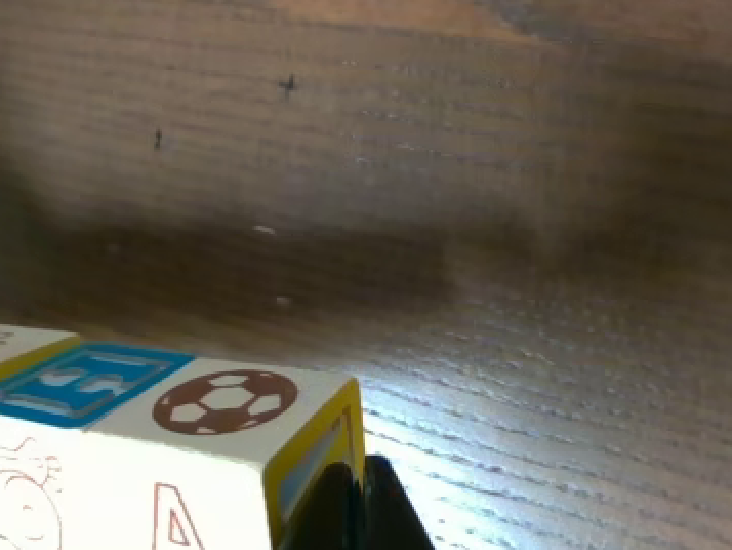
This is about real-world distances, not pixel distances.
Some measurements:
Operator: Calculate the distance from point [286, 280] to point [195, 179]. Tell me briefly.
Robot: Around 0.035 meters.
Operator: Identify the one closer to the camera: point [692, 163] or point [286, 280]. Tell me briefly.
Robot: The closer one is point [692, 163].
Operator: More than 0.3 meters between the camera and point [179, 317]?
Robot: No.
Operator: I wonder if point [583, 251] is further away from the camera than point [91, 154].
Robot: No.
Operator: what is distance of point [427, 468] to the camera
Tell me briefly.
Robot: Roughly 0.155 meters from the viewpoint.
